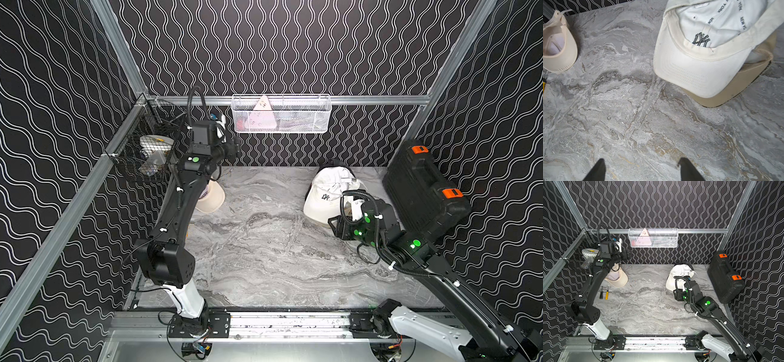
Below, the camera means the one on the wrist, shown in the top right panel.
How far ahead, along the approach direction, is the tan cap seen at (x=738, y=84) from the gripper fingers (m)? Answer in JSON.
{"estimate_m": 0.17}
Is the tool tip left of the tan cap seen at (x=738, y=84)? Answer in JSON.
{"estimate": true}
